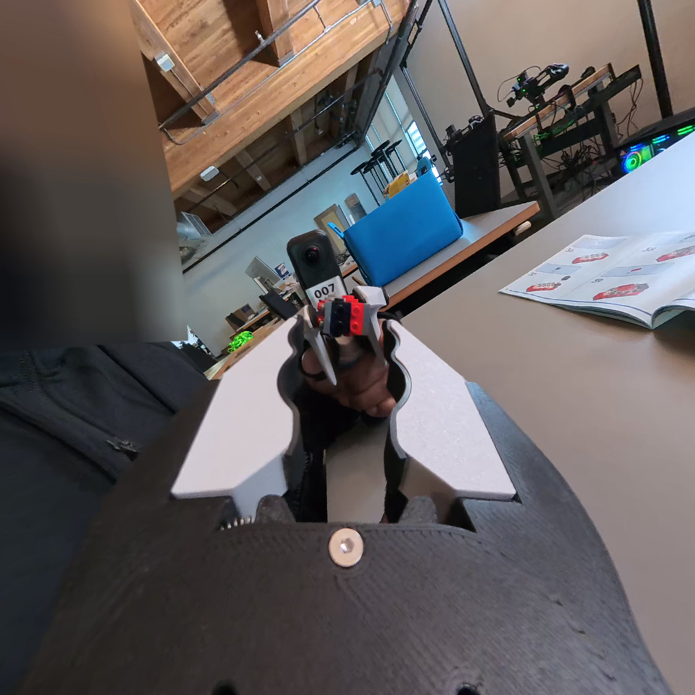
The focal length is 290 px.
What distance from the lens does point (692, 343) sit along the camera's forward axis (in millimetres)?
190

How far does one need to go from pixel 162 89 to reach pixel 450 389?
4.82 metres

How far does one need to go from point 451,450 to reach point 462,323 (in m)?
0.34

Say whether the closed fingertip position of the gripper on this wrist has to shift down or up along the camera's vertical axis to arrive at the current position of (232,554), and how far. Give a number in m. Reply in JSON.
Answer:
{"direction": "down", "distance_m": 0.050}

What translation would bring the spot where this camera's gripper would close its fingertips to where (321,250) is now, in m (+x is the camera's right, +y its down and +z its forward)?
(-0.024, -0.084, 0.143)

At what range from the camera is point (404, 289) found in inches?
38.78

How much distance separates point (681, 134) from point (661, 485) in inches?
101.52

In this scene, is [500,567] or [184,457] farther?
[184,457]

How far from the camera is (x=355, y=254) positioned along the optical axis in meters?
1.13

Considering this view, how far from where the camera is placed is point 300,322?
0.13 m

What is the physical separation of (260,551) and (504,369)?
0.27m

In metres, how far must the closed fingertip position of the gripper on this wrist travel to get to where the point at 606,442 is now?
0.17

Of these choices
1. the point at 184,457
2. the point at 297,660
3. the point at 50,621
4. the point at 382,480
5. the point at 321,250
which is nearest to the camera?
the point at 297,660

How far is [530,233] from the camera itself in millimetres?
2872

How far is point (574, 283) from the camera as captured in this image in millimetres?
315

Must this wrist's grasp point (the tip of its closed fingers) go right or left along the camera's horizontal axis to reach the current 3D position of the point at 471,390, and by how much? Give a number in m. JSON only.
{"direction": "right", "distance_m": 0.040}

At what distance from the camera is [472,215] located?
1.38m

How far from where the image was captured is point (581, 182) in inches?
86.09

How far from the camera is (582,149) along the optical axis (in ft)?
7.40

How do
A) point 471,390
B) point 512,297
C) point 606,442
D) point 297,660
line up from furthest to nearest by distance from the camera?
point 512,297 > point 606,442 > point 471,390 > point 297,660

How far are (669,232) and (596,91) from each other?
2.87 metres

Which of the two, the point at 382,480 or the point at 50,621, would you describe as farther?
the point at 382,480

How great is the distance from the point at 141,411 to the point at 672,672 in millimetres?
318

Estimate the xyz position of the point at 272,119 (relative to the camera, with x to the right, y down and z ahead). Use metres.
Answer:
(-1.030, -3.124, 3.998)

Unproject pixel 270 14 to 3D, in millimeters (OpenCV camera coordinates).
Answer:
(-771, -3354, 2938)

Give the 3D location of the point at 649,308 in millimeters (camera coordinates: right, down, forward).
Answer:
(229, -29, 221)

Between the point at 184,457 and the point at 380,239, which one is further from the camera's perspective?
the point at 380,239
